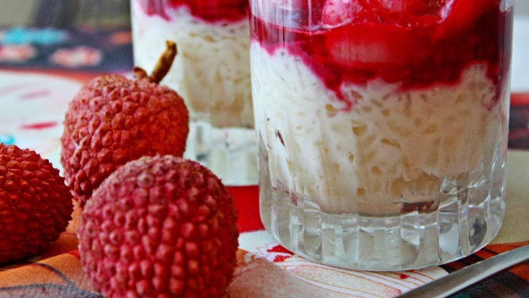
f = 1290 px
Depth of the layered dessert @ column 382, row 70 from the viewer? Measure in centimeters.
34.6 centimeters
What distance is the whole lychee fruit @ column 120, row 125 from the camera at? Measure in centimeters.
38.7 centimeters
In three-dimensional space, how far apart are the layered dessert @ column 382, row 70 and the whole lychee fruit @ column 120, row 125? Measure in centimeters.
8.5 centimeters
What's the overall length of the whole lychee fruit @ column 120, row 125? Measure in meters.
0.049 meters
